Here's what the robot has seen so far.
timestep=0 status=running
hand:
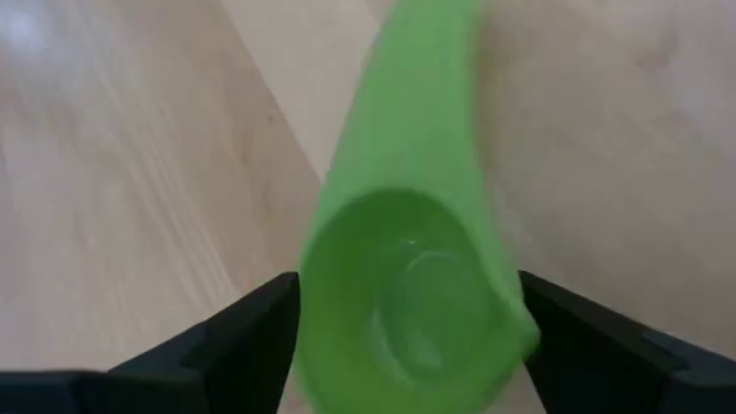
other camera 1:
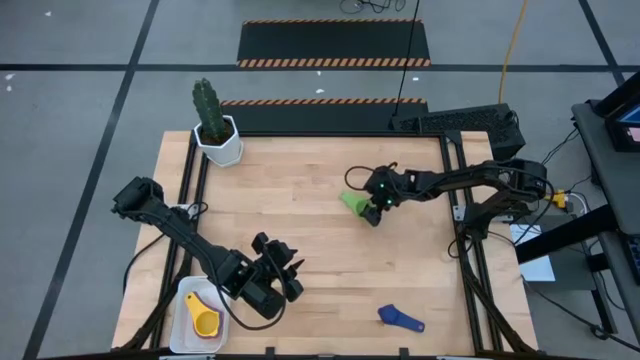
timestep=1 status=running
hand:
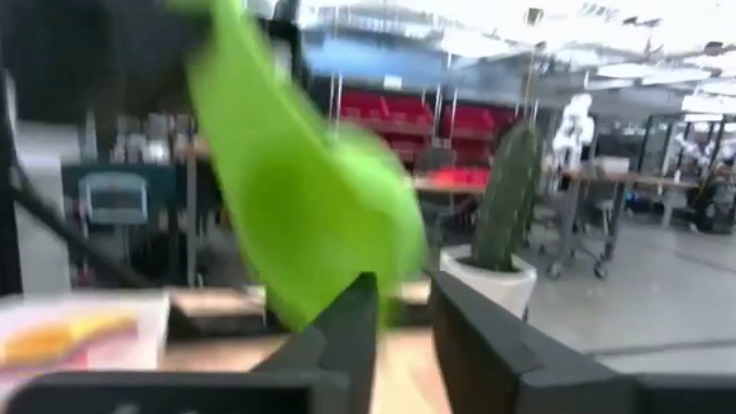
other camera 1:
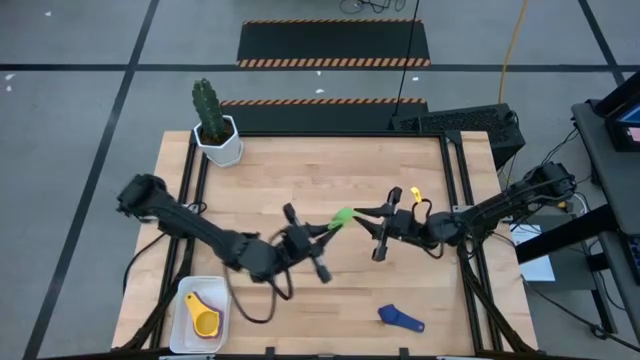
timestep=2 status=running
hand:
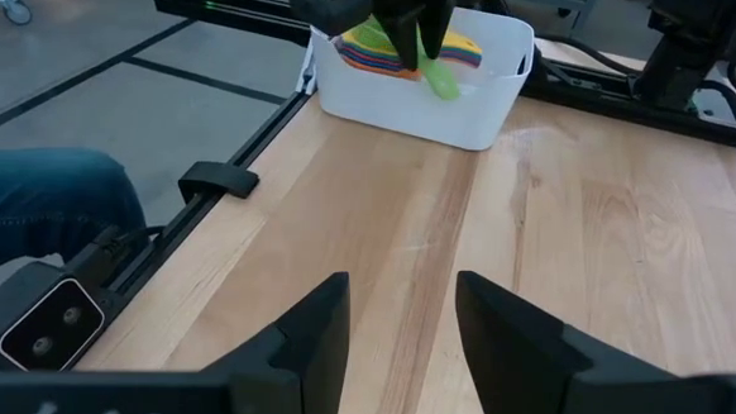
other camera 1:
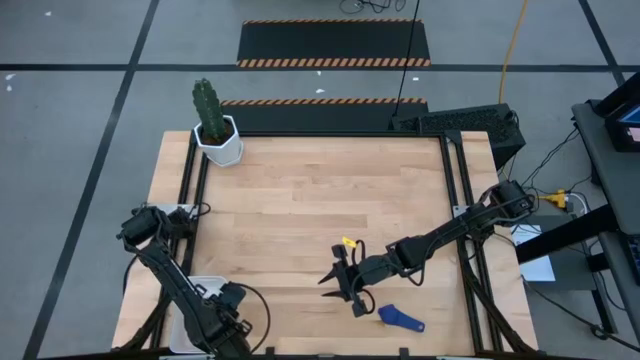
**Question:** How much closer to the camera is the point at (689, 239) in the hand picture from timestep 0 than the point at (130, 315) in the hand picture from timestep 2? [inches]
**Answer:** 5.7 in

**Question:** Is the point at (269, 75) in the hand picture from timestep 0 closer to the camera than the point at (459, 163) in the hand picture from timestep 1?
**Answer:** yes

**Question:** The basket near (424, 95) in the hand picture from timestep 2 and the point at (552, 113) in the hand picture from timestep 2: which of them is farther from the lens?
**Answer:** the point at (552, 113) in the hand picture from timestep 2

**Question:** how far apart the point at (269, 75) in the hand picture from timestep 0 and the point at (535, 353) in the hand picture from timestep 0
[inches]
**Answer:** 4.8 in

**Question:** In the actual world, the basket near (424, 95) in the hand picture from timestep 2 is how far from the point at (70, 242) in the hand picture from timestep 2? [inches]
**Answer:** 21.3 in

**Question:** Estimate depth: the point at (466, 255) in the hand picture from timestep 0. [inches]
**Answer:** 4.1 in

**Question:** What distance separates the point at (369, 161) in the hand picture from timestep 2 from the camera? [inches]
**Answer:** 14.0 in

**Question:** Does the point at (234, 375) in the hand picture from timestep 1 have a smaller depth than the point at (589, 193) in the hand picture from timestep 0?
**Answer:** yes

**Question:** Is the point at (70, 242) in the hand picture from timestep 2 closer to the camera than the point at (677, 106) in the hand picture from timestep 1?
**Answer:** yes

